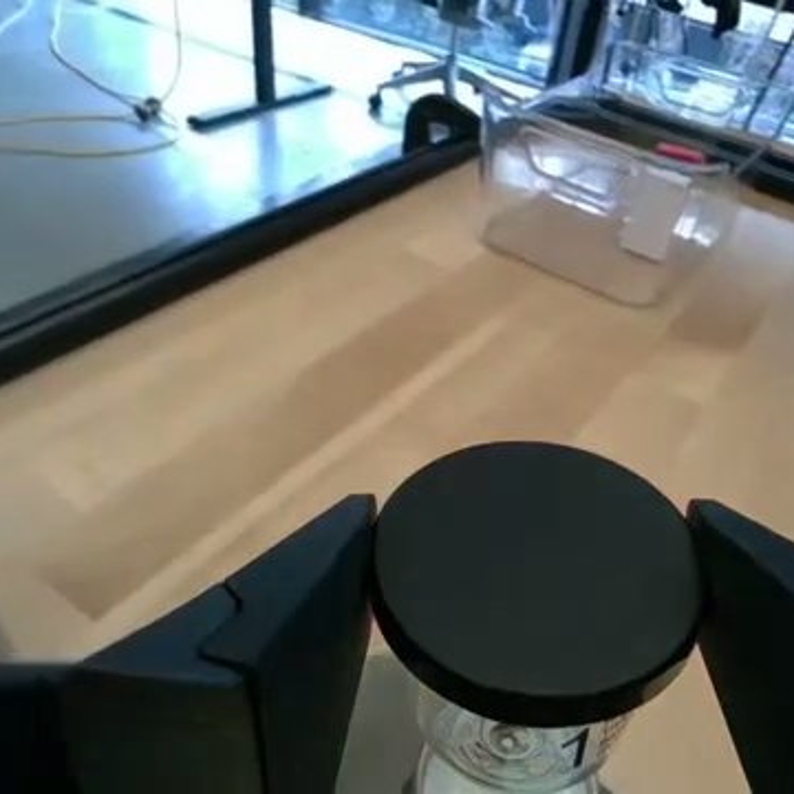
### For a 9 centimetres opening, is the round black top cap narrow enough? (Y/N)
Y

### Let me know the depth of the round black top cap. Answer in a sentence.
It's about 9.0 centimetres away.

